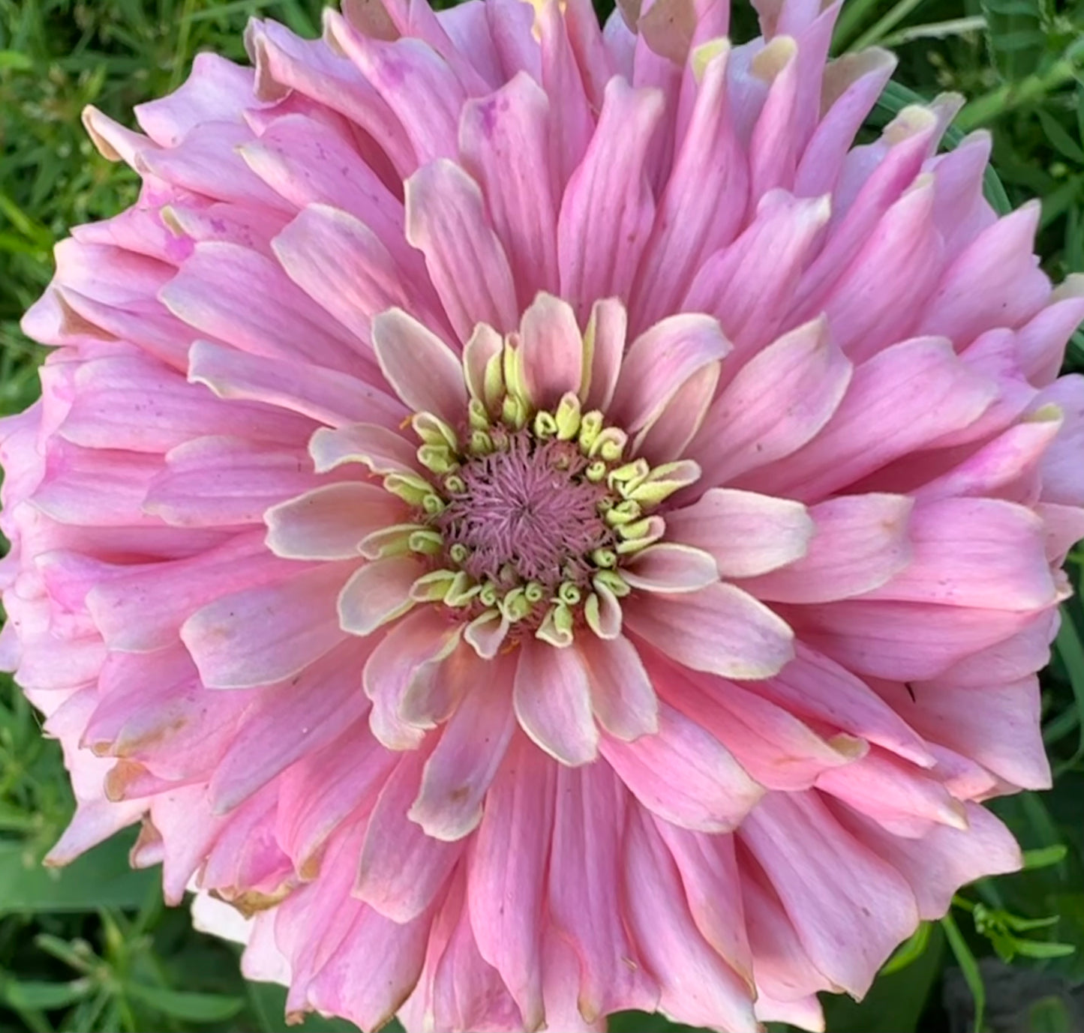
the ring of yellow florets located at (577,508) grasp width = 1 inch.
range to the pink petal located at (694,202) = 6 inches.
